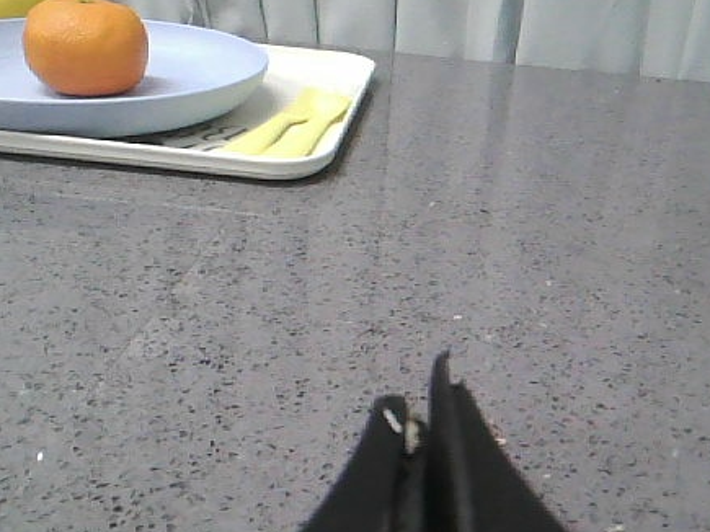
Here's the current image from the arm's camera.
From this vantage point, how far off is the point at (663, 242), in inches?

From the lens, the point at (663, 242) is about 15.3 inches away.

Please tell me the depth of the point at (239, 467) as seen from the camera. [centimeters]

The point at (239, 467) sits 23.8 centimeters from the camera.

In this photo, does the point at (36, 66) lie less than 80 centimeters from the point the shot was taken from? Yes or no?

Yes.

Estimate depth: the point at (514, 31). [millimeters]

The z-distance from the camera to the point at (514, 31) is 735 millimeters.

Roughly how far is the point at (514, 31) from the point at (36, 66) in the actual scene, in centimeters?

A string stretched from the point at (514, 31) to the point at (36, 66) would measure 42.5 centimeters.

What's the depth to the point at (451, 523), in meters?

Relative to the camera, the point at (451, 523) sits at a depth of 0.082 meters.

